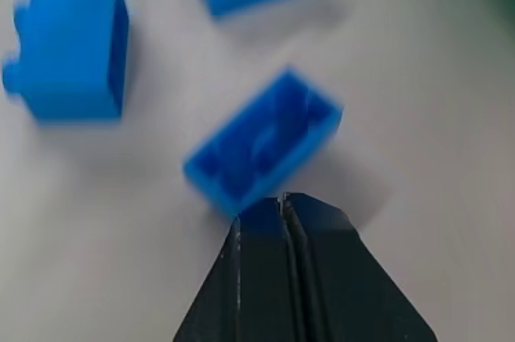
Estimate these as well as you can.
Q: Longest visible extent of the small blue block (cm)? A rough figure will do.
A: I'd guess 3 centimeters.
